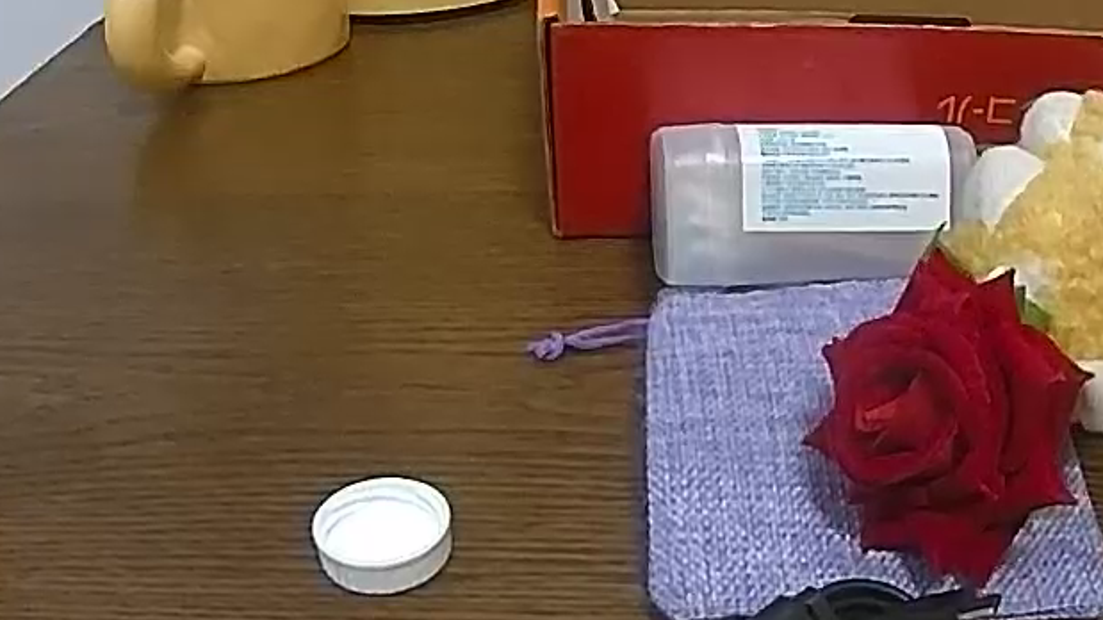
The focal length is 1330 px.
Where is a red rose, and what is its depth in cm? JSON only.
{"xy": [948, 421], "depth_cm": 24.8}
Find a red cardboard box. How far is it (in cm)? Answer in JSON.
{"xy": [909, 52], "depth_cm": 37.6}
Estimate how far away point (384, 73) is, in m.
0.537
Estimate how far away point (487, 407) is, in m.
0.331
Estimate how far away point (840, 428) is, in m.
0.258
